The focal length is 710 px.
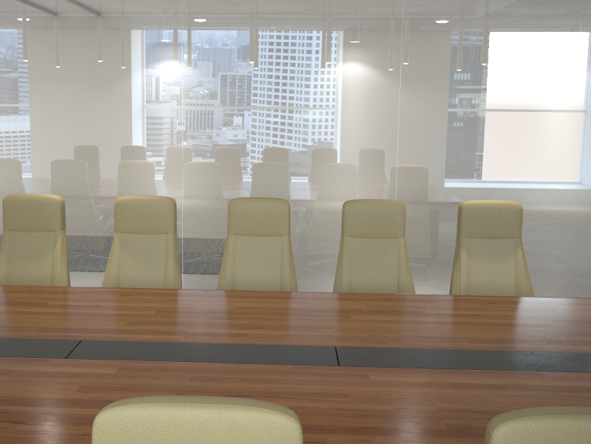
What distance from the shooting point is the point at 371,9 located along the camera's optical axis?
6376mm

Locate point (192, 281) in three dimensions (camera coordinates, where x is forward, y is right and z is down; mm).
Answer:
(6747, -995, 570)

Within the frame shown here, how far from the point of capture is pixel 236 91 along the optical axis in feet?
21.2

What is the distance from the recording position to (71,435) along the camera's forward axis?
93.8 inches

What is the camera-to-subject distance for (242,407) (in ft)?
4.72

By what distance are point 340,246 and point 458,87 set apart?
7.89 ft

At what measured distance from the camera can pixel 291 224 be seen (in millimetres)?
6672

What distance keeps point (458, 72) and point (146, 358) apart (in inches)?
174

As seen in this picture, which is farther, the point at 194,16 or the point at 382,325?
the point at 194,16

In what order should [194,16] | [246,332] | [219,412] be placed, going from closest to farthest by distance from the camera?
[219,412] < [246,332] < [194,16]

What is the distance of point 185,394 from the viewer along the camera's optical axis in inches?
109

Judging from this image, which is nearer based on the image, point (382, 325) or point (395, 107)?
point (382, 325)

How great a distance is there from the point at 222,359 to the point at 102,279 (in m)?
3.89

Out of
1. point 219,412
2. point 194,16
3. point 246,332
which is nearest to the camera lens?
point 219,412

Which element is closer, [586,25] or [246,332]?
[246,332]

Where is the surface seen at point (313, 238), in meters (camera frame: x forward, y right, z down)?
(6.70, 0.17, 0.15)

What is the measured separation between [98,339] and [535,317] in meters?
2.34

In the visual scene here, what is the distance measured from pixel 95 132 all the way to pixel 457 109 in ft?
11.0

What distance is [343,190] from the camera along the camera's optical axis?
261 inches

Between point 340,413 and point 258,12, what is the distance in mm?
4578

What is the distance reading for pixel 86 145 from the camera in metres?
6.53

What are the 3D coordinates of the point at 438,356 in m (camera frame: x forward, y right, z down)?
(3.29, 0.65, 0.61)

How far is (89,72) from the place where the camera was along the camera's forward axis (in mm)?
6427
